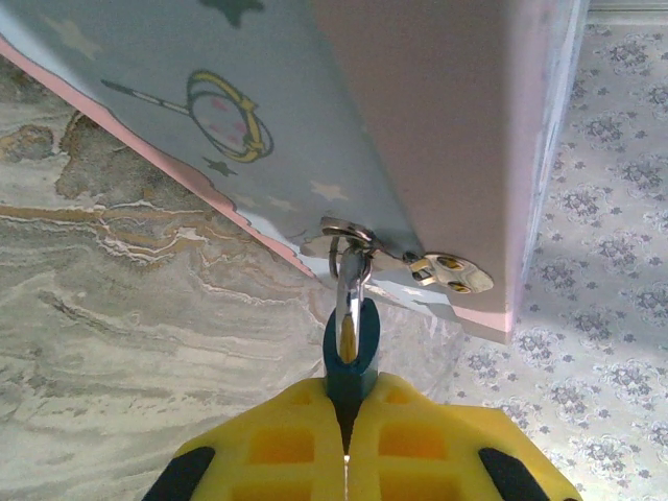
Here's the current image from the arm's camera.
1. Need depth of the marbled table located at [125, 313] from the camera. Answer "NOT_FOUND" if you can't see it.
4.2 inches or so.
